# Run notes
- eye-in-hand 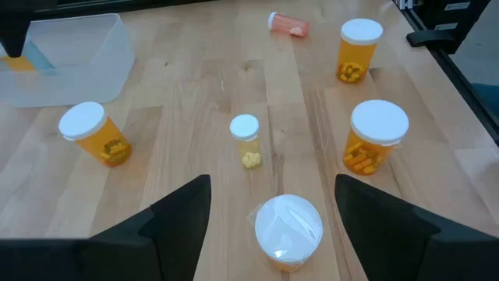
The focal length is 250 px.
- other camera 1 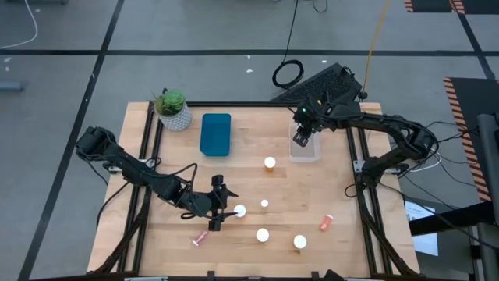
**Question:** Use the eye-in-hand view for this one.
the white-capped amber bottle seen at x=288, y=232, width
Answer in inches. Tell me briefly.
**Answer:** roughly 1.8 inches

